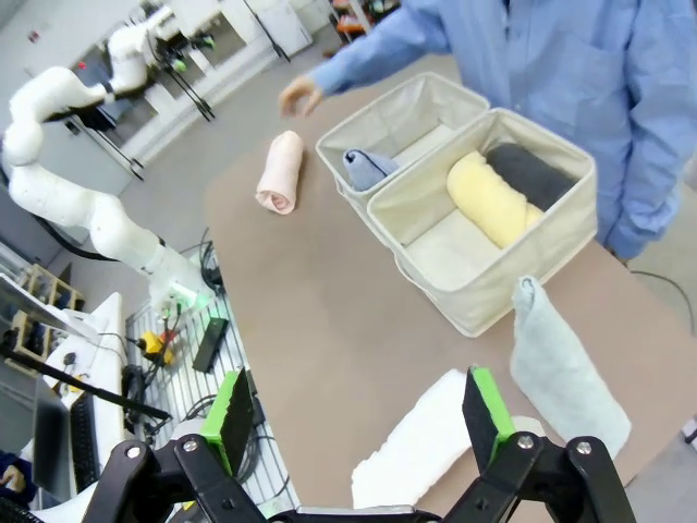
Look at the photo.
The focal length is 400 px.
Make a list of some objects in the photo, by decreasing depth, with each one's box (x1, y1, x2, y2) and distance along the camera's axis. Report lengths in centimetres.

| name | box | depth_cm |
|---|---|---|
| wooden rack | [5, 265, 84, 377] | 245.1 |
| pink rolled towel | [256, 131, 304, 215] | 84.2 |
| beige fabric storage bin | [316, 73, 489, 229] | 77.6 |
| light blue towel | [343, 149, 399, 192] | 59.5 |
| yellow rolled towel | [447, 151, 543, 248] | 54.6 |
| dark gray rolled towel | [486, 144, 575, 211] | 52.8 |
| beige fabric storage bin | [368, 109, 597, 337] | 44.1 |
| white rolled towel | [352, 369, 472, 509] | 42.8 |
| light blue towel | [511, 277, 632, 458] | 36.4 |

